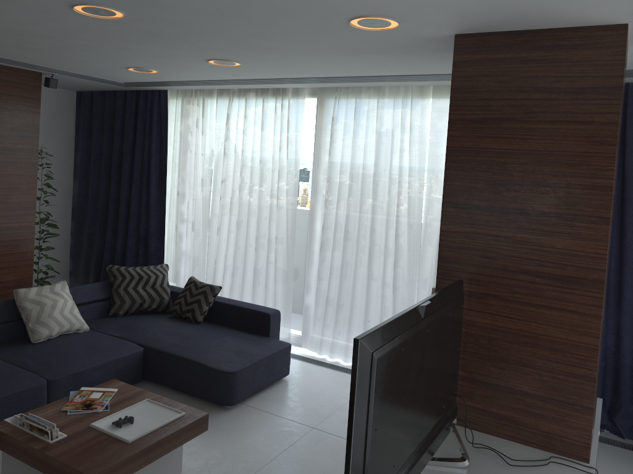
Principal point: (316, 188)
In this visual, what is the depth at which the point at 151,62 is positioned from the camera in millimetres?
4368

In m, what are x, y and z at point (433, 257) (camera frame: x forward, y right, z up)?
(4.69, 1.01, -0.59)

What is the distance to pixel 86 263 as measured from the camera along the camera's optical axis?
682cm

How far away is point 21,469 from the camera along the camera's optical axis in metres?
2.85

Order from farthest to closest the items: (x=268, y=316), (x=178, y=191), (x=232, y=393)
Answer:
(x=178, y=191) → (x=268, y=316) → (x=232, y=393)

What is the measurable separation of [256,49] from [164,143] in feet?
9.67

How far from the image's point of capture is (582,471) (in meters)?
2.49

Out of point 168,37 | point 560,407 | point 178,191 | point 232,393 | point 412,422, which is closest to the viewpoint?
point 412,422

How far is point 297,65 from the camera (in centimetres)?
408

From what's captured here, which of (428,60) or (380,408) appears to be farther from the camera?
(428,60)

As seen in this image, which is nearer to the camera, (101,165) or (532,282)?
(532,282)

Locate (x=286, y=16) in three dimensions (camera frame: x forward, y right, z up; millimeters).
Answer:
(2732, -150, 862)

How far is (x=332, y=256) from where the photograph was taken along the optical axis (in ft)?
16.8

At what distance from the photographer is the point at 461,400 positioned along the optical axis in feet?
9.36

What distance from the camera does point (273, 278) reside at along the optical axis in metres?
5.56

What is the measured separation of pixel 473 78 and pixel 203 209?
12.6 ft

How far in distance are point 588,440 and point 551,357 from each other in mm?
400

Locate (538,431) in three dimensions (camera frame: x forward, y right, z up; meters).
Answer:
(2.67, 1.08, -1.19)

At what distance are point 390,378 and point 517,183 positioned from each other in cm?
131

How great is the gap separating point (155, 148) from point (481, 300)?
4476 millimetres

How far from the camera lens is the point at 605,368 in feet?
13.2

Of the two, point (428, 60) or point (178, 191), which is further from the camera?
point (178, 191)

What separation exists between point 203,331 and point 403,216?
6.56ft
